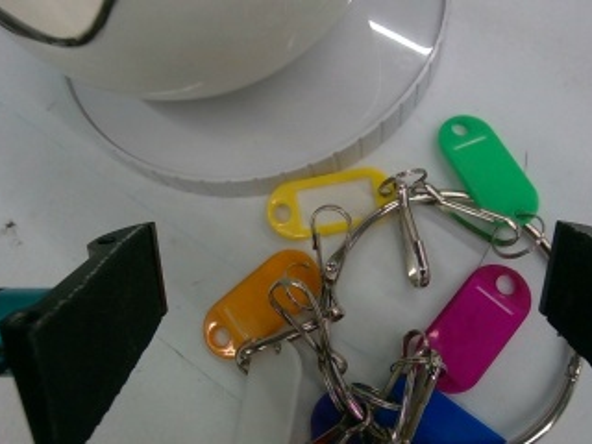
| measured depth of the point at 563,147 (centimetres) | 14.5 |
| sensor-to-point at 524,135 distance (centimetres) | 14.9 |
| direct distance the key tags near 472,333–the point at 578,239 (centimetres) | 6.0 |
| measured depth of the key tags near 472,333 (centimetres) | 13.0 |
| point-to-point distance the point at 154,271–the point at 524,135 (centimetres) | 13.9 |
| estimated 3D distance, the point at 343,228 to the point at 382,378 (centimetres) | 5.3 |
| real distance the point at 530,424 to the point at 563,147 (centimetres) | 9.8 |
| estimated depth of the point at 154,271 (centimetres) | 9.1 |
